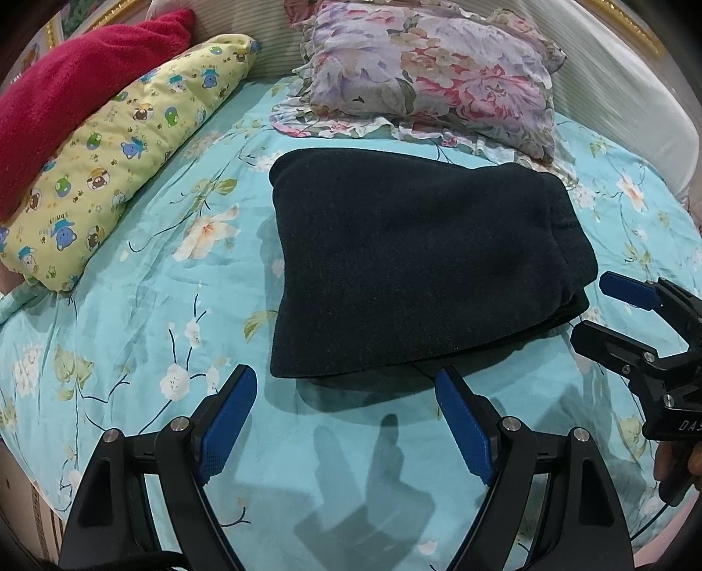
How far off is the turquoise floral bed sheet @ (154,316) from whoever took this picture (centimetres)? 18.5
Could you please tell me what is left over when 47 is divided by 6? A remainder of 5
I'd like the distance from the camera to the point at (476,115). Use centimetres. 26.9
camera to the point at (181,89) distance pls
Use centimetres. 24.8
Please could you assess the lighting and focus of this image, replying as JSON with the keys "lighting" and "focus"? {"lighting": "adequate, with soft shadows on the bed", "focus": "mostly clear"}
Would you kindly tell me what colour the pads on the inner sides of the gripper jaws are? Dark blue
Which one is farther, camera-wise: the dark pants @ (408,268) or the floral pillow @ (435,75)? floral pillow
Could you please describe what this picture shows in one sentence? A folded dark garment lies on a bed with a floral sheet and several pillows, with gripper jaws in the foreground and another gripper at the right edge.
